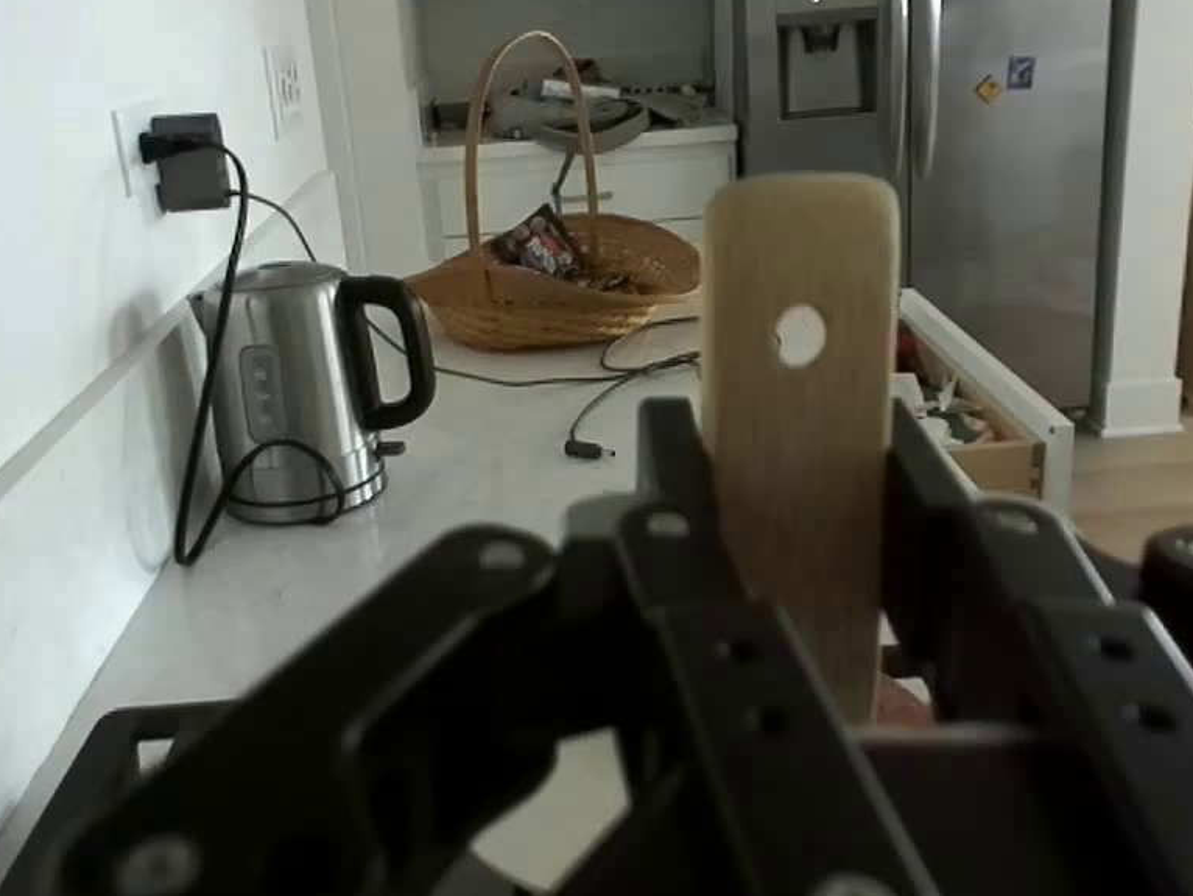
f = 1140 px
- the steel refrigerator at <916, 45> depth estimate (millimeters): 2708
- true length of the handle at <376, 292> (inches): 4.9
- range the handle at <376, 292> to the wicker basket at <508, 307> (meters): 0.340
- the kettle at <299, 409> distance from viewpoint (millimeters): 889
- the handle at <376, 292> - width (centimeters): 7.0
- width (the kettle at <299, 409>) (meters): 0.174
